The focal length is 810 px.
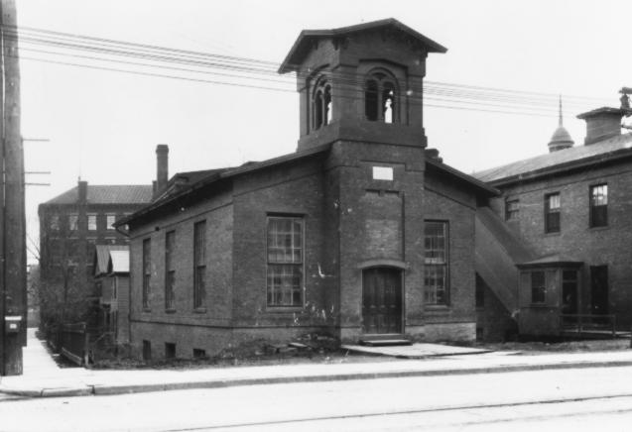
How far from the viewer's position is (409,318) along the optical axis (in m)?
23.5

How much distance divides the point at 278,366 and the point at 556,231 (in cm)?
2151

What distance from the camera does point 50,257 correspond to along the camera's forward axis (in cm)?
7162

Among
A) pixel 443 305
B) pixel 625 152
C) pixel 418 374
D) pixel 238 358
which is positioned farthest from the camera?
pixel 625 152

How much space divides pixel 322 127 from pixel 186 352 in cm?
901

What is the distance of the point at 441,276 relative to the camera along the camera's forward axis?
25.3m

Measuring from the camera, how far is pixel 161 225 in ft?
98.9

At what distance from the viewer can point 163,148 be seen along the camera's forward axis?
6116 centimetres

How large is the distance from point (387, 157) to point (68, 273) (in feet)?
168

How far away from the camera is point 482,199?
1037 inches

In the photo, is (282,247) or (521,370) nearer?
(521,370)

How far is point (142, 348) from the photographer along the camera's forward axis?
108 feet

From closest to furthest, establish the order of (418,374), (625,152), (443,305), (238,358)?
(418,374)
(238,358)
(443,305)
(625,152)

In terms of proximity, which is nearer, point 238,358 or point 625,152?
point 238,358

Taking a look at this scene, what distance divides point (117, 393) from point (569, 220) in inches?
1014

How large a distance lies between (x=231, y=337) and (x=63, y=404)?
10.3 m

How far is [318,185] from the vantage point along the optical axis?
2361 cm

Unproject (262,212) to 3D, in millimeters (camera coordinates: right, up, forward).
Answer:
(-1513, 98, 22750)

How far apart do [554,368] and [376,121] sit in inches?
358

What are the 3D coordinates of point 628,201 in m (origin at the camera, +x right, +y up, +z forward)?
(12.30, 0.57, 31.70)

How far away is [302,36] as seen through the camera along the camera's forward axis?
948 inches

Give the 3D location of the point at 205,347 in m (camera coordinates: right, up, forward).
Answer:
(-3.36, -4.01, 24.59)

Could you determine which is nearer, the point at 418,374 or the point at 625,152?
the point at 418,374
